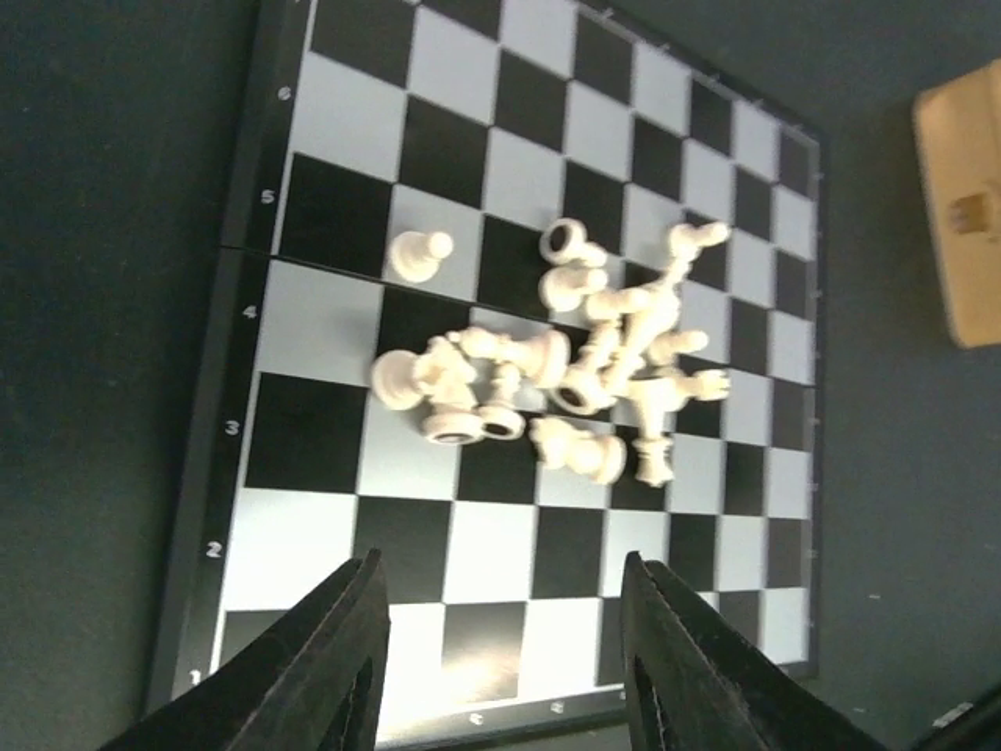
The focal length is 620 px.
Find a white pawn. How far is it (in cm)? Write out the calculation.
Position in the image: (418, 254)
Edge pixels: (420, 232), (420, 282)
Span in pixels = 282 − 232 = 50 px
True span ≈ 1.5 cm
Distance = focal length × true span ÷ span in pixels = 620 × 1.5 ÷ 50 = 18.6 cm
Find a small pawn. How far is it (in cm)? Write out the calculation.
Position in the image: (502, 421)
Edge pixels: (496, 367), (503, 438)
Span in pixels = √((503 − 496)² + (438 − 367)²) = 71 px
True span ≈ 2.3 cm
Distance = focal length × true span ÷ span in pixels = 620 × 2.3 ÷ 71 = 20.1 cm
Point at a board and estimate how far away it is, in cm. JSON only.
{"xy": [480, 121], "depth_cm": 20.9}
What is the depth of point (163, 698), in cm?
15.0
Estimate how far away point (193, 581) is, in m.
0.155
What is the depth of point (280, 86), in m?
0.175
